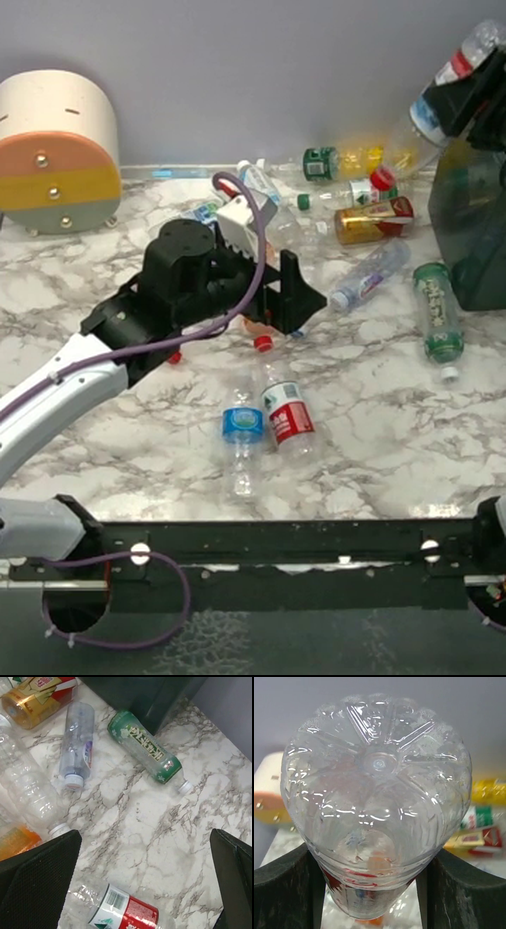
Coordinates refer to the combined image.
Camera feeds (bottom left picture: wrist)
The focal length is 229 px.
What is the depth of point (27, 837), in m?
0.319
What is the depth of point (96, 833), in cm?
41.9
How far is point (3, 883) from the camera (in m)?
0.071
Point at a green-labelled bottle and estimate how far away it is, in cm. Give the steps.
Pixel: (146, 748)
Endpoints: (113, 717), (188, 791)
Size in pixels = √((188 − 113)² + (791 − 717)²) = 105 px
Actual size ≈ 21.6 cm
Distance = focal length × actual size / size in pixels = 229 × 21.6 / 105 = 47.1 cm
